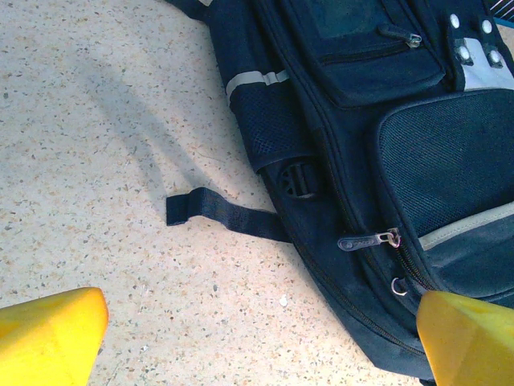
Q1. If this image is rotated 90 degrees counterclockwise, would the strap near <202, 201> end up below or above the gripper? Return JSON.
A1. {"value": "below"}

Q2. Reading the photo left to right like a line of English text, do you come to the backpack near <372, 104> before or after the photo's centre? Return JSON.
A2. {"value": "after"}

